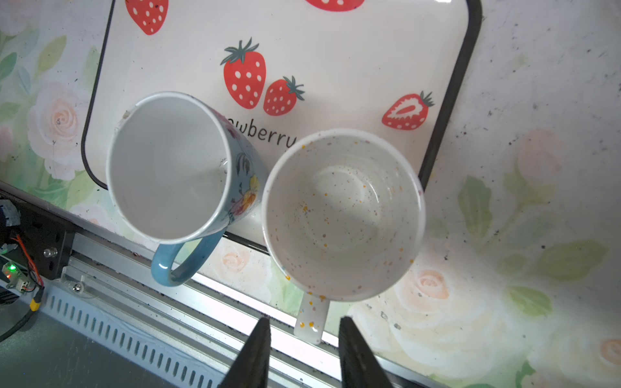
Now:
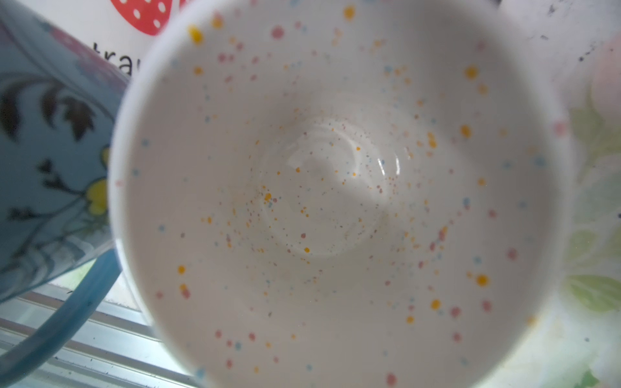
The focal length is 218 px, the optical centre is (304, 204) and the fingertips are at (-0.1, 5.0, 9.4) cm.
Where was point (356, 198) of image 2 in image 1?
[360, 216]
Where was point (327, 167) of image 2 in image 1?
[344, 195]
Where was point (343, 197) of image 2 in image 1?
[352, 215]
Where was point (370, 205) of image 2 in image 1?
[368, 222]
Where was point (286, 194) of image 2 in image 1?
[316, 208]
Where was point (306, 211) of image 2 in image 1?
[328, 220]
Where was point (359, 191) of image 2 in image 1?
[363, 212]
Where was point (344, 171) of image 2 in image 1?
[354, 198]
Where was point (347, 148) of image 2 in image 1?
[357, 185]
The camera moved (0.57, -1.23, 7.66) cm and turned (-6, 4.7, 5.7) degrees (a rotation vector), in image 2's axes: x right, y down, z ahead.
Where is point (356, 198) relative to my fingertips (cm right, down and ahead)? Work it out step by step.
Same point in image 1: (360, 216)
Lens distortion: small, but non-square pixels can throw off triangulation
Depth by eye ≈ 12.4 cm
Right of the camera = (x − centre x) × depth / focal length = (356 − 304) × 12.4 / 218 = 3.0 cm
Down from the camera = (y − centre y) × depth / focal length = (198 − 204) × 12.4 / 218 = -0.3 cm
From the fingertips = (right, down, depth) − fingertips = (3.0, -0.3, 12.4) − (-0.1, 5.0, 9.4) = (3.1, -5.3, 3.0) cm
Between the fingers? no
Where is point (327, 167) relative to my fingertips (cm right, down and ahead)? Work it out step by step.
Same point in image 1: (344, 195)
Lens distortion: small
Without the rotation = (344, 195) rotated by (6, -4.7, -5.7) degrees = (324, 169)
Shift in x = 324 − 327 = -3 px, too small to triangulate
Depth by eye ≈ 12.3 cm
Right of the camera = (x − centre x) × depth / focal length = (327 − 304) × 12.3 / 218 = 1.3 cm
Down from the camera = (y − centre y) × depth / focal length = (167 − 204) × 12.3 / 218 = -2.1 cm
From the fingertips = (right, down, depth) − fingertips = (1.3, -2.1, 12.3) − (-0.1, 5.0, 9.4) = (1.4, -7.1, 2.9) cm
Between the fingers? no
